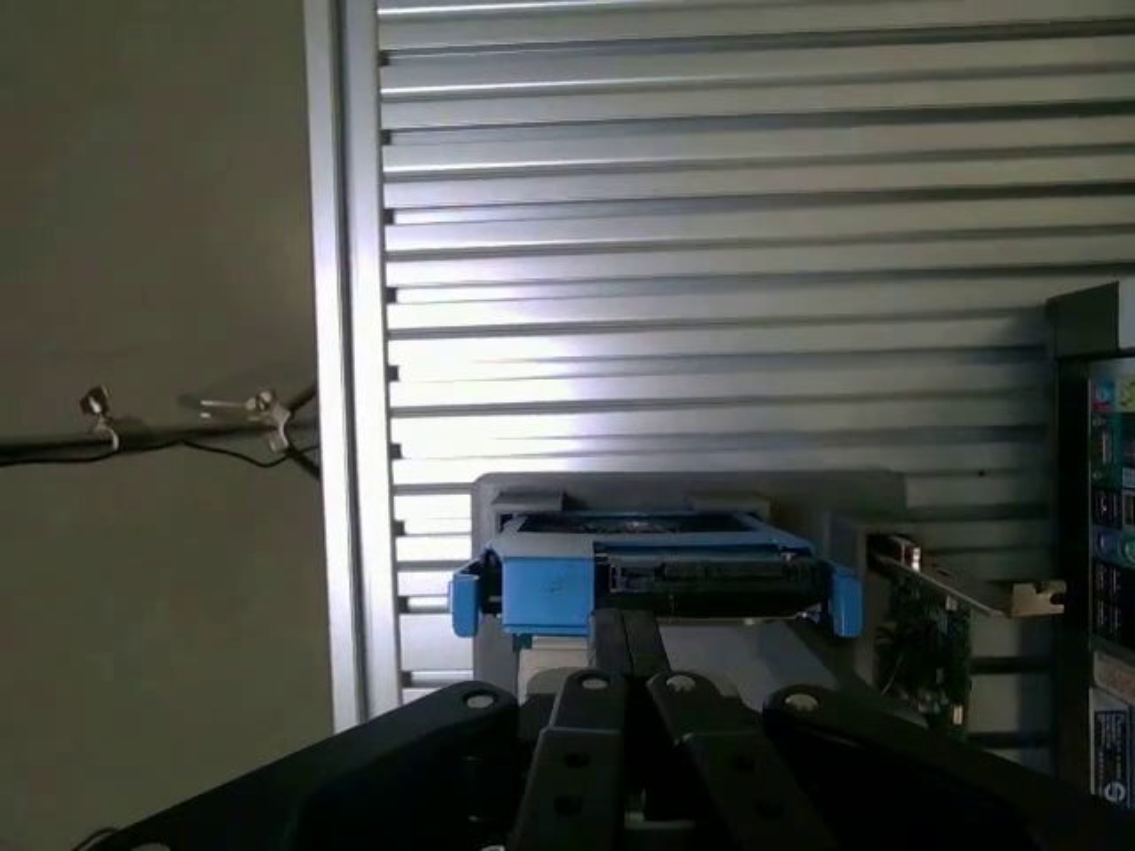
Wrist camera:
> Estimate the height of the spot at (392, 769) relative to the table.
10.7 inches.
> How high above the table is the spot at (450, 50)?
0.0 inches.
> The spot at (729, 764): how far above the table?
10.9 inches.
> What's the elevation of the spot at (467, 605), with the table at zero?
6.6 inches.
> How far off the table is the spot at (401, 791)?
10.7 inches.
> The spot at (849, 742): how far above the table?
10.5 inches.
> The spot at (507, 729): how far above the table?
10.2 inches.
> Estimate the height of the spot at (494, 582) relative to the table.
6.2 inches.
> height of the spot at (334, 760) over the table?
10.8 inches.
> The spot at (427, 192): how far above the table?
0.0 inches.
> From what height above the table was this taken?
14.1 inches.
